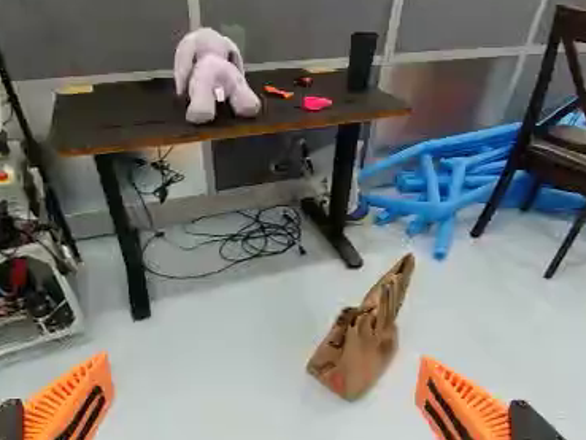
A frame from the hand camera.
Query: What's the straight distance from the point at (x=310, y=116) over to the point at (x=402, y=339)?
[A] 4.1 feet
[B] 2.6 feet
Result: [B] 2.6 feet
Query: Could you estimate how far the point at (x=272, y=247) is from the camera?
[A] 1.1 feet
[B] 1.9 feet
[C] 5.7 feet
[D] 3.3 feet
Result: [C] 5.7 feet
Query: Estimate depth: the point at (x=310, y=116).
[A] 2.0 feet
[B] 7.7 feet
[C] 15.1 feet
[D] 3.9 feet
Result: [D] 3.9 feet
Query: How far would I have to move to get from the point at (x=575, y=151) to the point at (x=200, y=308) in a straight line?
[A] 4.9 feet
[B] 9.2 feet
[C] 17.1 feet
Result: [A] 4.9 feet
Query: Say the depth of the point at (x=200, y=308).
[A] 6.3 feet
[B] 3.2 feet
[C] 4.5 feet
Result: [C] 4.5 feet
